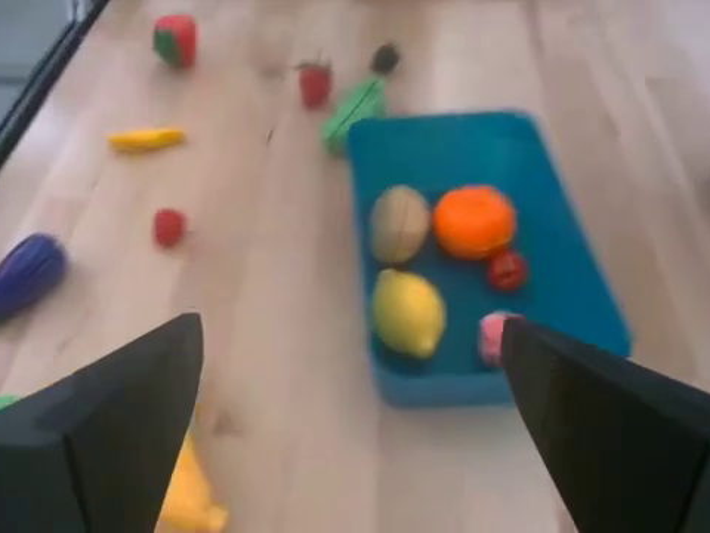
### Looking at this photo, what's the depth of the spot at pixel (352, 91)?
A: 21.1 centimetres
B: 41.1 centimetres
B

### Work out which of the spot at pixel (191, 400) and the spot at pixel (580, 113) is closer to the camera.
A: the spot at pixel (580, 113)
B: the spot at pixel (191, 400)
B

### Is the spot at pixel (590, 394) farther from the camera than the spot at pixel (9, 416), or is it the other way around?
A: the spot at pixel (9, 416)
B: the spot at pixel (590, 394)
B

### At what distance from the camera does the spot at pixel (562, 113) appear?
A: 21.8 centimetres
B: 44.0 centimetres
B

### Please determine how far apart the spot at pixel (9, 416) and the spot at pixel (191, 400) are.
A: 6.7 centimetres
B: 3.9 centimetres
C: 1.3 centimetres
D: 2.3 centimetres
B

